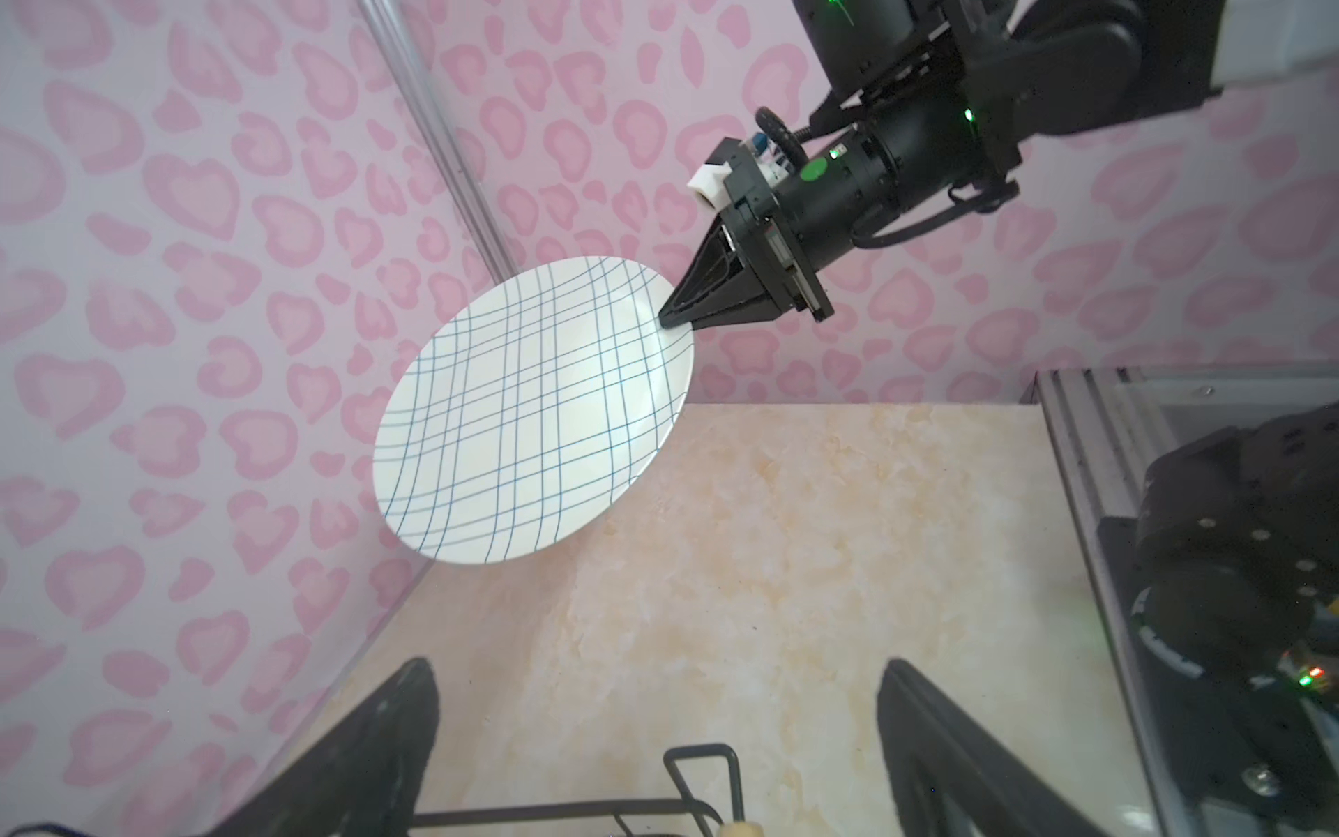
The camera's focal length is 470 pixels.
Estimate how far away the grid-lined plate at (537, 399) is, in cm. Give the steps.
Physical size ≈ 23.0 cm
Edges: (390, 527), (661, 305)
Apparent size = √((661 - 390)² + (527 - 305)²) = 350 px
Distance = focal length · physical size / apparent size = 470 · 23.0 / 350 = 30.9 cm
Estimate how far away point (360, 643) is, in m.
0.594
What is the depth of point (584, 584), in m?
0.538
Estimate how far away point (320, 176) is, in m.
0.554
